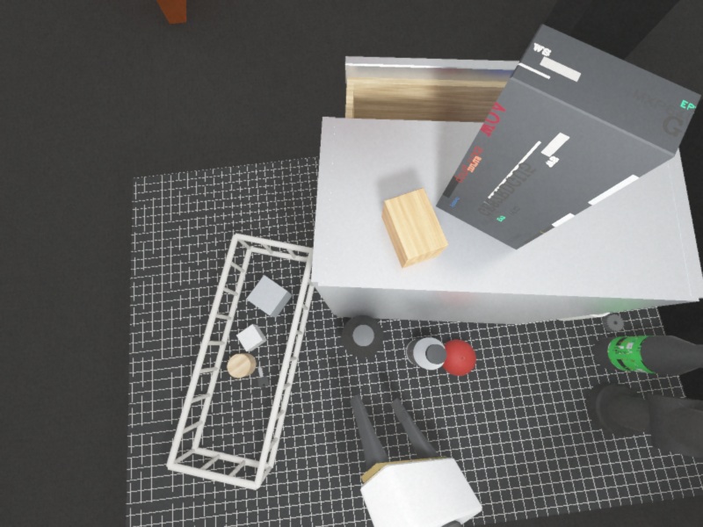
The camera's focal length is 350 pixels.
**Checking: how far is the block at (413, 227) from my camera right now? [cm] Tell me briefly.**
Approximately 30.3 centimeters.

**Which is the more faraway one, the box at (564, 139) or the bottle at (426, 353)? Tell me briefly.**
The bottle is more distant.

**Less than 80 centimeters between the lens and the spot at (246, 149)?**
No

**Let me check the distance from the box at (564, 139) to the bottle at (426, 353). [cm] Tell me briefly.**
~39.9 centimeters

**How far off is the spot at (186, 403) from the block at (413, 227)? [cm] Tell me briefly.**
They're about 49.2 centimeters apart.

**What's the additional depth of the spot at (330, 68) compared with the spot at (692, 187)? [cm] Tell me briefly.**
I'd say 85.7 centimeters.

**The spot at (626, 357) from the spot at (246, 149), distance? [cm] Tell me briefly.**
roughly 150.4 centimeters

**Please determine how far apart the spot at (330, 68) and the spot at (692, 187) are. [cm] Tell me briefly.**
About 143.7 centimeters.

